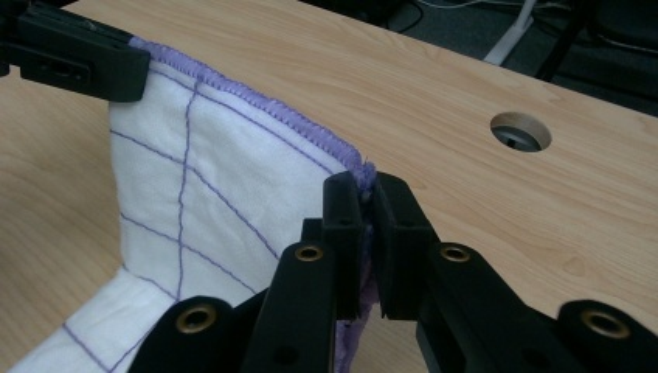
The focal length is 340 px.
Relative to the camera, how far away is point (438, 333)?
0.228ft

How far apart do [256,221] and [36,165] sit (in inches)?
10.40

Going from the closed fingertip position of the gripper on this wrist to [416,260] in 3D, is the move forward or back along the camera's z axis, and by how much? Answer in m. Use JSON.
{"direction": "back", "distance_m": 0.037}

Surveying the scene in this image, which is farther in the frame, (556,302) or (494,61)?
(494,61)

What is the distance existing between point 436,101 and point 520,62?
1365 millimetres

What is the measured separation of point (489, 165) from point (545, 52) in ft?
5.04

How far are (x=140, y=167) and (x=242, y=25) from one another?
1.009 ft

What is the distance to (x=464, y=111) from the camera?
302 millimetres

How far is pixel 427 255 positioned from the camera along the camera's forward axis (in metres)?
0.07

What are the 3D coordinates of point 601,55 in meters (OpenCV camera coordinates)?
(1.117, -0.539, 1.364)

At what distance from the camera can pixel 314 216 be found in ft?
0.33

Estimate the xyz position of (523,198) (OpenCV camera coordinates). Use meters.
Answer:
(0.142, 0.008, 0.243)

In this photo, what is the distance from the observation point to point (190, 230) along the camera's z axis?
149 millimetres

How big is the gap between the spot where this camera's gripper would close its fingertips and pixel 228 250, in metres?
0.06

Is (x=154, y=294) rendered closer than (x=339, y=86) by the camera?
Yes

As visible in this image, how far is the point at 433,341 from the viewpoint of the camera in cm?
6.9

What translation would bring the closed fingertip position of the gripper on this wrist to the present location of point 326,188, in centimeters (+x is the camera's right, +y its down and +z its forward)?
(-0.9, -0.8, -2.4)

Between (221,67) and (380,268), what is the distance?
1.068ft

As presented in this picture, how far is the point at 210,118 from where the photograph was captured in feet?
0.44

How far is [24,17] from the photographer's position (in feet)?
0.38

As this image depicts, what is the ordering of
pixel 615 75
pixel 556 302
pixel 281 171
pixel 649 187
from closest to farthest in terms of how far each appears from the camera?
pixel 281 171, pixel 556 302, pixel 649 187, pixel 615 75

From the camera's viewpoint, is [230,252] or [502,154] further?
[502,154]

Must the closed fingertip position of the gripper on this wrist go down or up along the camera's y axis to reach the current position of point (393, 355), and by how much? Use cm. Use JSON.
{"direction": "down", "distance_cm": 8.3}

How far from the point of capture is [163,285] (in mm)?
191

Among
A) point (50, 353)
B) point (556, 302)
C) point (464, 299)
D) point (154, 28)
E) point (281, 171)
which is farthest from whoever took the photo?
point (154, 28)

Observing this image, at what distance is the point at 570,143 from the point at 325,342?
308 millimetres

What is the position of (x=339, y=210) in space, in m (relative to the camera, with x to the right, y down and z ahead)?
(0.003, 0.005, 0.079)
